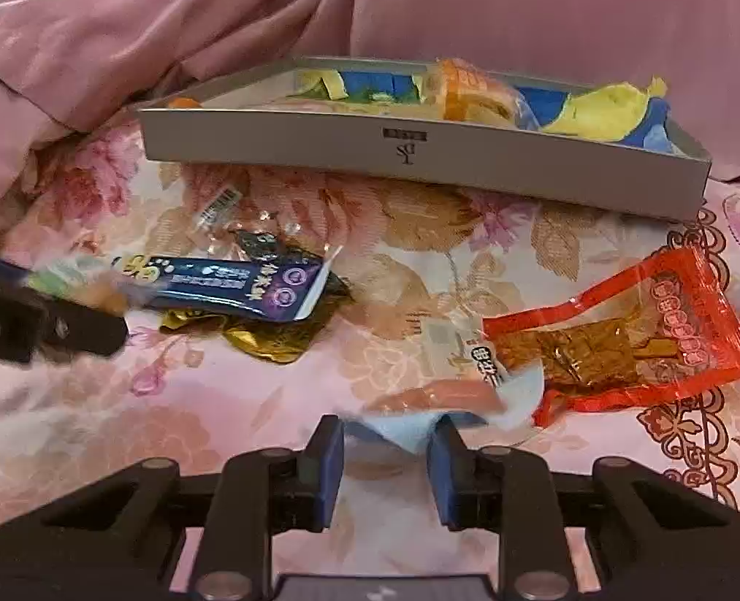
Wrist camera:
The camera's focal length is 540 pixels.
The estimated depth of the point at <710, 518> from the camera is 6.5 cm.
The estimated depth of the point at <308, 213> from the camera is 33.1 cm.
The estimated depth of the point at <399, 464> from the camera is 21.0 cm.
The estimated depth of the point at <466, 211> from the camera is 30.1 cm.
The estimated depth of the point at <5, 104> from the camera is 33.2 cm.
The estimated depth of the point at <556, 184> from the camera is 26.4 cm.
